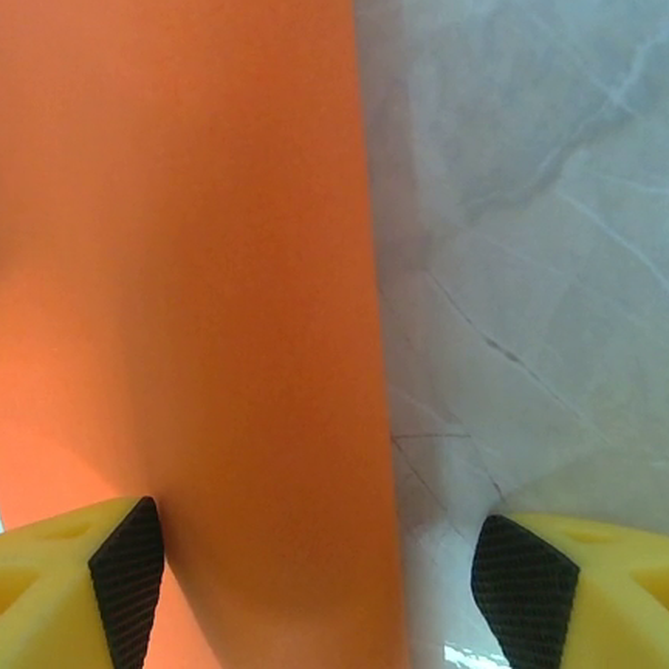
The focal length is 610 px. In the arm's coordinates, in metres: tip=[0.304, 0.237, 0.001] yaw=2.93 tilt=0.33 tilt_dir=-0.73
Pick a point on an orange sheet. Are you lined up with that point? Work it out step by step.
Orange sheet: at (118, 107)
Where the gripper would land: (332, 528)
Offset right in the image ≈ -0.029 m
Offset up in the image ≈ 0.062 m
Image right, in the arm's axes = (cos(yaw), sin(yaw)) = (cos(2.93), sin(2.93)) = (-0.978, 0.210)
Image up, in the arm's axes = (-sin(yaw), cos(yaw)) = (-0.210, -0.978)
Move = offset right × image right + offset up × image up = -0.029 × (-0.978, 0.210) + 0.062 × (-0.210, -0.978) = (0.015, -0.067) m
New position = tip + move = (0.304, 0.237) + (0.015, -0.067) = (0.319, 0.170) m
Length of the move = √(0.015² + (-0.067)²) = 0.069 m
Lined up (within 0.02 m)? 0.069 ≥ 0.02, so no
